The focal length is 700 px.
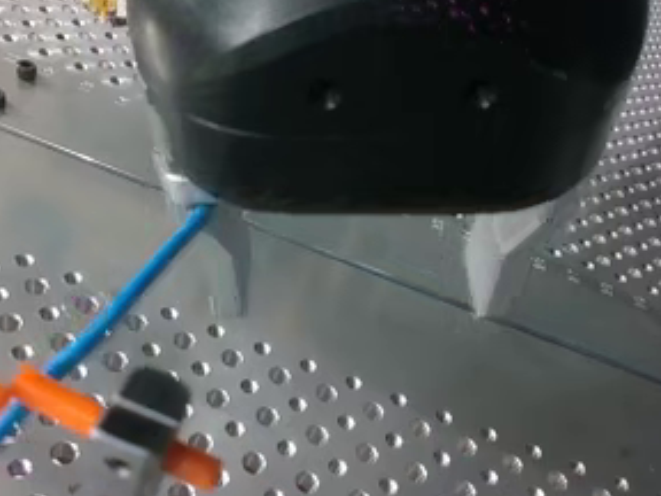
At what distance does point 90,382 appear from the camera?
245 mm

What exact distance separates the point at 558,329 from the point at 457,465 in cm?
11.1

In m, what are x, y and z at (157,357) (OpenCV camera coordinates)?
(-0.066, 0.041, 0.261)

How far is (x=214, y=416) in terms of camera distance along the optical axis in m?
0.252

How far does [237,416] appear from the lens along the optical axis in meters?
0.255

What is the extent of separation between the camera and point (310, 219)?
1.146 feet

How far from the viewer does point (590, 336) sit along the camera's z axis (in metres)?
0.356

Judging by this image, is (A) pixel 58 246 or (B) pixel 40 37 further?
(B) pixel 40 37

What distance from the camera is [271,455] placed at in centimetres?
24.8

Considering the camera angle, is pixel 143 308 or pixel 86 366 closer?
pixel 86 366

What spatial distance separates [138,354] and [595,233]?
0.952 ft

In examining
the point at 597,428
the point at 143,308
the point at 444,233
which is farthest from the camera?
the point at 444,233

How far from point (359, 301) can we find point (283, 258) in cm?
4.0

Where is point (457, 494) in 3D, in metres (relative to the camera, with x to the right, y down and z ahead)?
(0.048, 0.093, 0.264)

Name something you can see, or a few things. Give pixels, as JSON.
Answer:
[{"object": "clip", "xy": [44, 398]}]

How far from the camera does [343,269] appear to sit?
1.084 ft

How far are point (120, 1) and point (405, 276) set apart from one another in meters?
0.182

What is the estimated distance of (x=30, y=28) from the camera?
384mm
